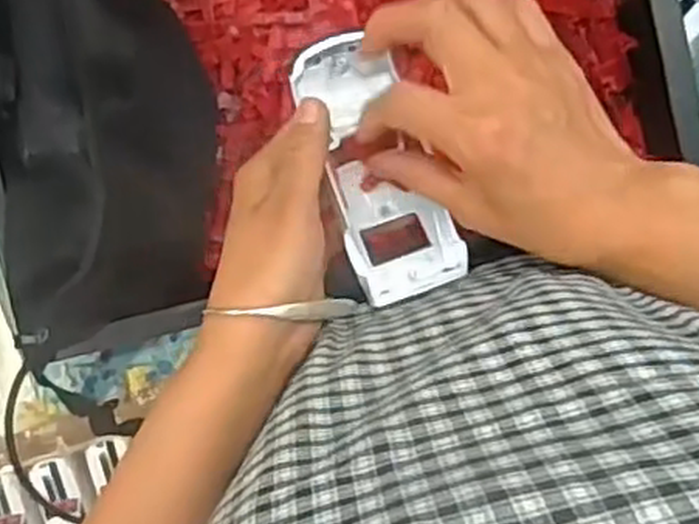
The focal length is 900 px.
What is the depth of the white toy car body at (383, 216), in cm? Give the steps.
Endpoints: (320, 40), (421, 295)
Real size: about 13.6 cm
Size in pixels = sqrt((421 - 320)^2 + (295 - 40)^2) = 274 px
Distance = focal length * real size / size in pixels = 900 * 13.6 / 274 = 44.7 cm
